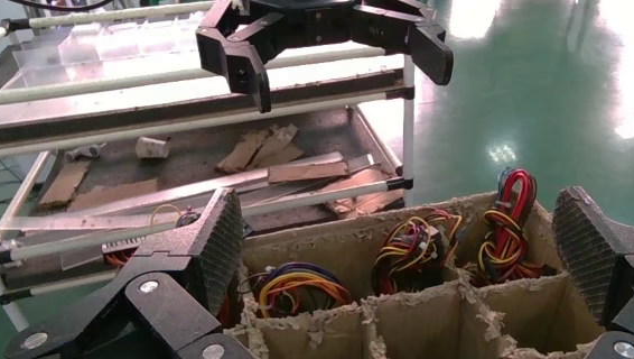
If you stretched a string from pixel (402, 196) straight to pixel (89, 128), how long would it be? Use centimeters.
That's roughly 82.6 cm.
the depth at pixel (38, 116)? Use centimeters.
Its depth is about 109.4 cm.
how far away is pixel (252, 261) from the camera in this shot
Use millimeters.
465 mm.
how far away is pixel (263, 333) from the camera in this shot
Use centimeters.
Looks like 39.7 cm.
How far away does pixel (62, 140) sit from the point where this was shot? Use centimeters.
It's 108.4 cm away.
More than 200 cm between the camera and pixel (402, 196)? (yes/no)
No
